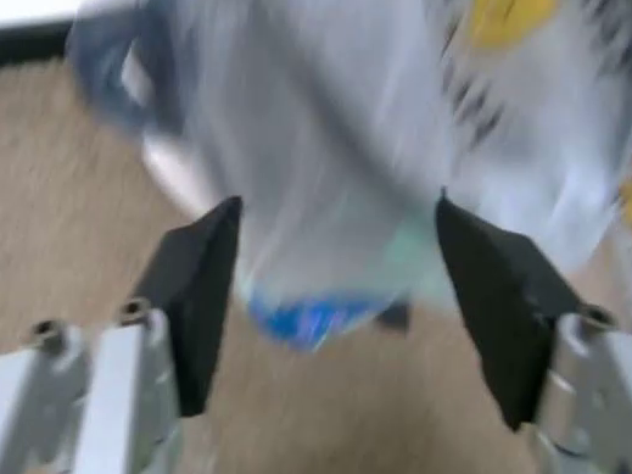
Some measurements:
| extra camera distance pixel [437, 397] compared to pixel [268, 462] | 9 centimetres. |
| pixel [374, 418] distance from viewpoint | 53 centimetres. |
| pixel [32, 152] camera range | 49 centimetres. |
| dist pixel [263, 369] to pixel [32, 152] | 36 centimetres. |
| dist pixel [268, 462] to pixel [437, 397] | 25 centimetres. |
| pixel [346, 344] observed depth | 54 centimetres. |
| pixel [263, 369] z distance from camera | 50 centimetres. |
